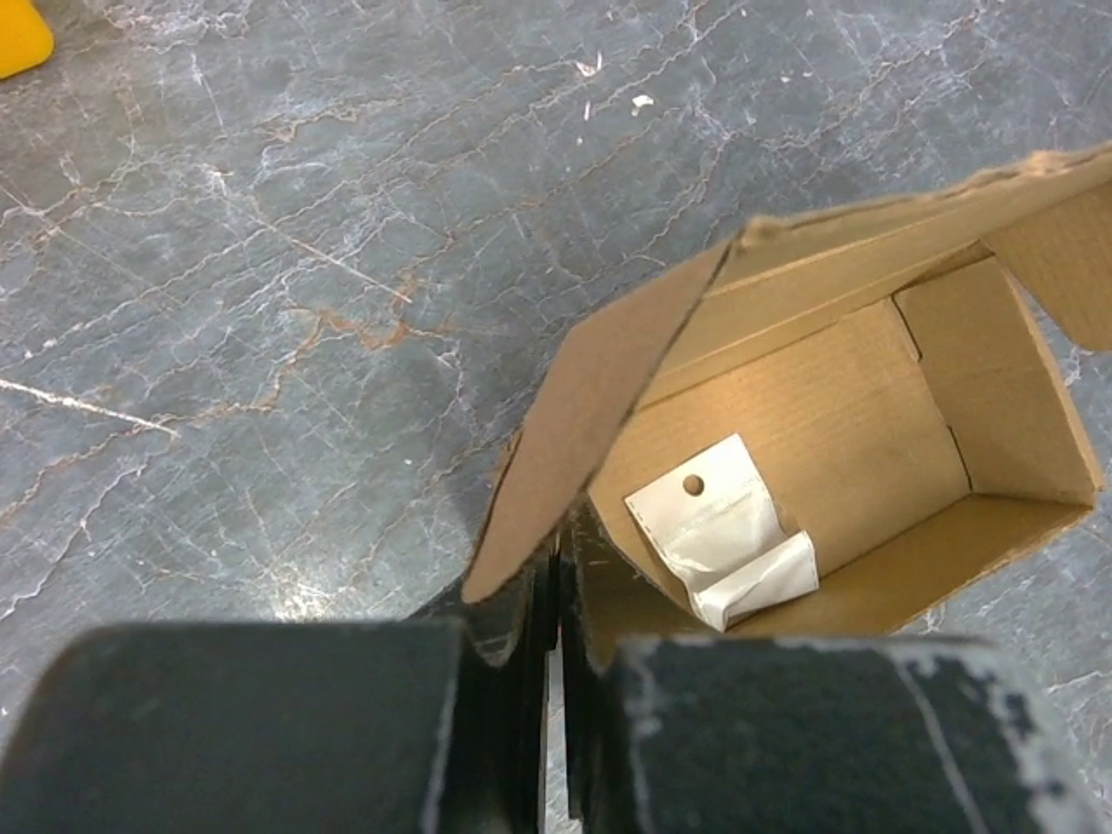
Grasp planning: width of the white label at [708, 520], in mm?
45 millimetres
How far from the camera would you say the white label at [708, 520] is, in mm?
248 millimetres
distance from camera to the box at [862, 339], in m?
0.267 metres
